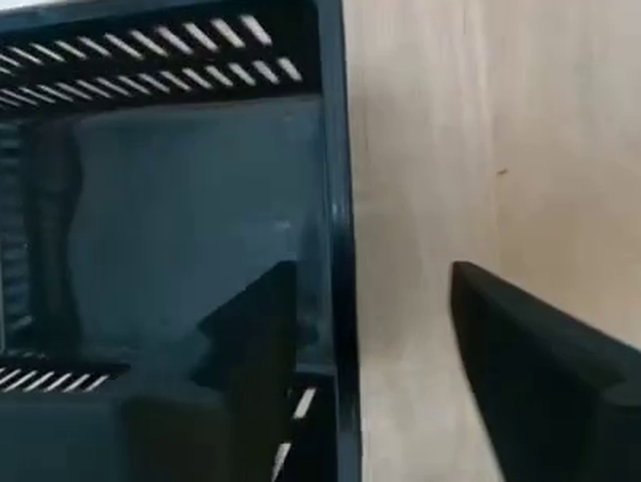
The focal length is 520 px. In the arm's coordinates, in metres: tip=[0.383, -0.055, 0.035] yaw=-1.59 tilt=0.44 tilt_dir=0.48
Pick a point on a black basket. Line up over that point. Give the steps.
Black basket: at (83, 235)
Going straight down, the gripper lands at: (374, 290)
Error right in the picture ≈ -0.103 m
Error up in the picture ≈ 0.010 m
Picture right, in the arm's axes = (cos(yaw), sin(yaw)) = (cos(-1.59), sin(-1.59)) = (-0.019, -1.000)
Picture up, in the arm's axes = (-sin(yaw), cos(yaw)) = (1.000, -0.019)
Move = error right × picture right + error up × picture up = -0.103 × (-0.019, -1.000) + 0.010 × (1.000, -0.019) = (0.012, 0.103) m
Goal = tip + move = (0.383, -0.055) + (0.012, 0.103) = (0.395, 0.048) m
Length of the move = √(0.012² + 0.103²) = 0.104 m
Lined up before the move (within 0.02 m)? 0.104 ≥ 0.02, so no
